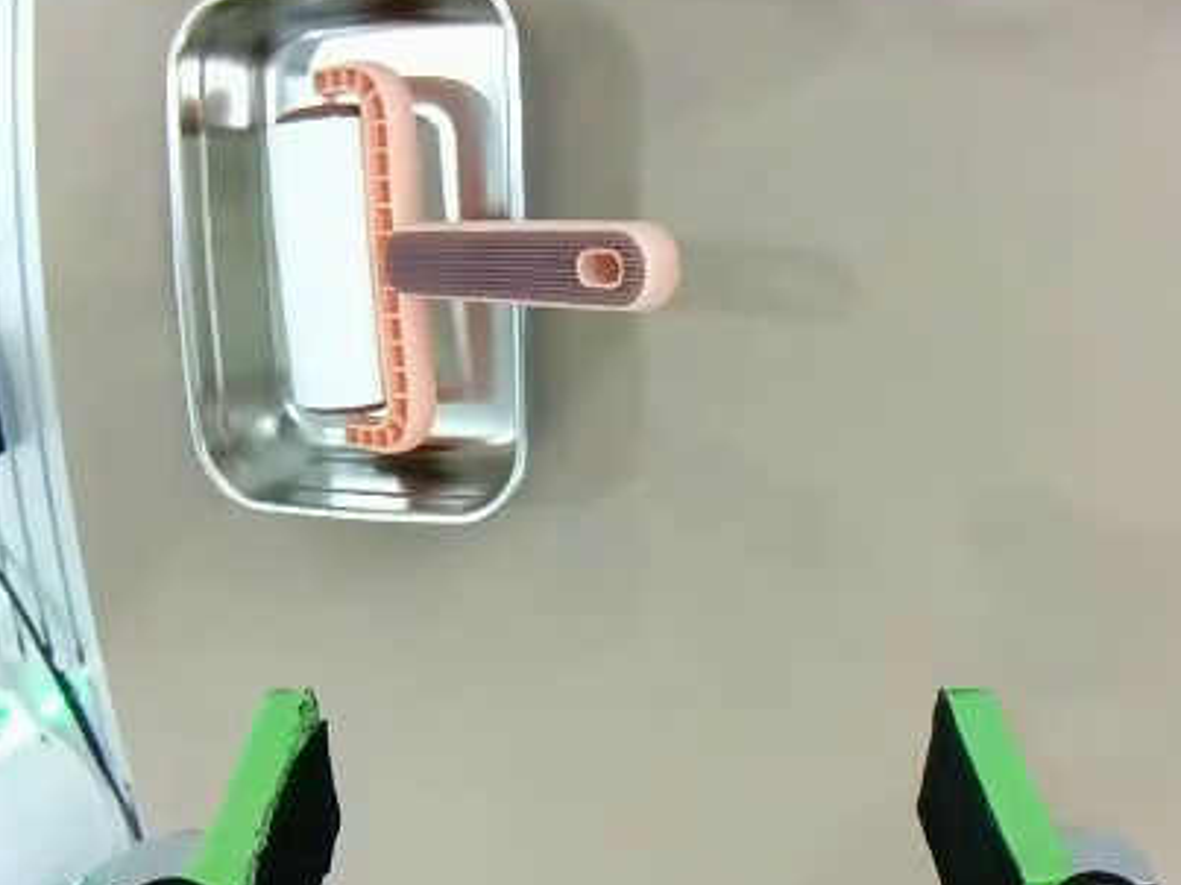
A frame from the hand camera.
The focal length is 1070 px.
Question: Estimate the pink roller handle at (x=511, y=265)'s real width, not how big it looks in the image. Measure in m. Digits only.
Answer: 0.024

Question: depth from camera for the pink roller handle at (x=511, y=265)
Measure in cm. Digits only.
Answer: 30.0

